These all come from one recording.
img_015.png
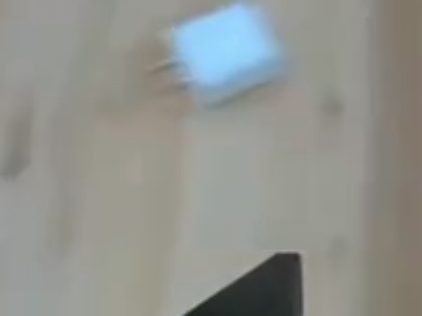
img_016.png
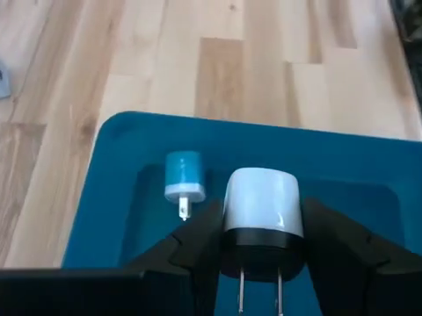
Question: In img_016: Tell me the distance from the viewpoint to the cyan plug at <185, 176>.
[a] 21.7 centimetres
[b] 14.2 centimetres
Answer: a

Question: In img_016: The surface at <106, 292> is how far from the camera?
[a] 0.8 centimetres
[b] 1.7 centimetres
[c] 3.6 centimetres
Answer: c

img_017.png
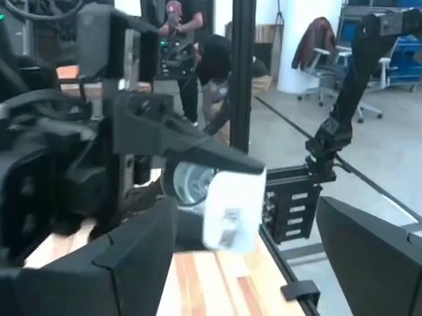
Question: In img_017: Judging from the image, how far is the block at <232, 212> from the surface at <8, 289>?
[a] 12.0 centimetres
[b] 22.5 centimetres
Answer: a

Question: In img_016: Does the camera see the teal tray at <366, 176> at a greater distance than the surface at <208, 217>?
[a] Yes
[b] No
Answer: a

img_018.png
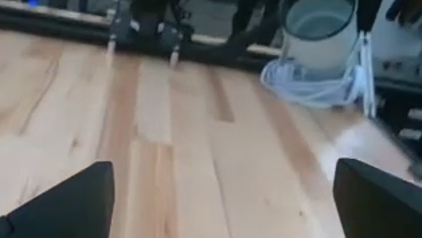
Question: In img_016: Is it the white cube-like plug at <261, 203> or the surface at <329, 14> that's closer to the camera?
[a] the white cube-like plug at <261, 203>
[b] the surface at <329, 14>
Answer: a

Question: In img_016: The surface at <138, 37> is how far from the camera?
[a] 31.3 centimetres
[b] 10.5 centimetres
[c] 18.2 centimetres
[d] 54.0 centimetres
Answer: a

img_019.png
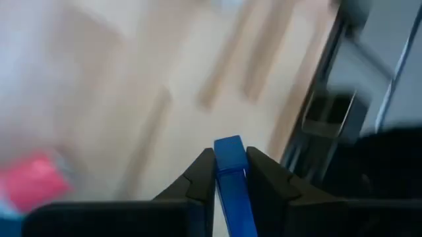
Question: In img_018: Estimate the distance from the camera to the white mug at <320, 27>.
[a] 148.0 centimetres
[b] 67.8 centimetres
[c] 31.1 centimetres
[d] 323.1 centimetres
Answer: b

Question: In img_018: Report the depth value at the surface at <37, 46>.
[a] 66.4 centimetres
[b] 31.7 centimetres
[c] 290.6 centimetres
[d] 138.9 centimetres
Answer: a

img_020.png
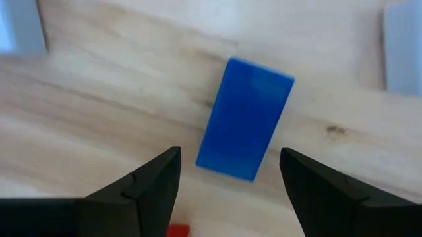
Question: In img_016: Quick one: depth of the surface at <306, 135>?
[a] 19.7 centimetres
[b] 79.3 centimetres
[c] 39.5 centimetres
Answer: a

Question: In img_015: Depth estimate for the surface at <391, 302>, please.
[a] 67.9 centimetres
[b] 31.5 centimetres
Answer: b

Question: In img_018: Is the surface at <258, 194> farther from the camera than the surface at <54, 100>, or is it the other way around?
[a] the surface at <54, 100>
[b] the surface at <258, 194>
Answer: a

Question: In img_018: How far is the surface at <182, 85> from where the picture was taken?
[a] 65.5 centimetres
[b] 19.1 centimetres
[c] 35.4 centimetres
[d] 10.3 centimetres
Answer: a

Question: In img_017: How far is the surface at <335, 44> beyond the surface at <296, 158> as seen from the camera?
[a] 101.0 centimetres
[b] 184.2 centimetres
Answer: b

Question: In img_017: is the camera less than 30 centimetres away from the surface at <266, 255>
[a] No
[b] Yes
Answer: a

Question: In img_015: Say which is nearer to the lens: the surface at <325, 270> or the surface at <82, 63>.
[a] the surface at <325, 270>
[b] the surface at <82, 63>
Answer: a

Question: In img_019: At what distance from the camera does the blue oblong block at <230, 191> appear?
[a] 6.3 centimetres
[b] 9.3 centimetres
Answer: b

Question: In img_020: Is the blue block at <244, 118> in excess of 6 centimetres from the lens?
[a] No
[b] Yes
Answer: b

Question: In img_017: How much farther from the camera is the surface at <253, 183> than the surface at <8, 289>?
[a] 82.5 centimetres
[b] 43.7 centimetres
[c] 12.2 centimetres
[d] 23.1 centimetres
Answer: c

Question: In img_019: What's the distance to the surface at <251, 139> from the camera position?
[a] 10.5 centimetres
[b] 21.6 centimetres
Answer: b

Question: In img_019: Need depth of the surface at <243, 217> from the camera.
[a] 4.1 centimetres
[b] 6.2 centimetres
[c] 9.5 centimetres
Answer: c

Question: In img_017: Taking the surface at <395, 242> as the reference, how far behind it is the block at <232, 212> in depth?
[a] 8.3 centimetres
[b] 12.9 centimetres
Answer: a

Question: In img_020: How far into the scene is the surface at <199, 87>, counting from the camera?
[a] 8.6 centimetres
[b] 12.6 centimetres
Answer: b

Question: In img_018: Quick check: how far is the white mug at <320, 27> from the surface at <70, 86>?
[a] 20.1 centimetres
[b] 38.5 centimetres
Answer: b

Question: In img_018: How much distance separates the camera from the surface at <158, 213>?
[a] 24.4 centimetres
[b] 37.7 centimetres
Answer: b

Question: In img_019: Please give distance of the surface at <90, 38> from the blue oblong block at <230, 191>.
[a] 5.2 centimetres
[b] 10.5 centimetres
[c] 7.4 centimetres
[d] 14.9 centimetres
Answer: d

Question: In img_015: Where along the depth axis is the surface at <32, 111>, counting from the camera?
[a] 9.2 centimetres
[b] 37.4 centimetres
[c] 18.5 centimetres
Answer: b

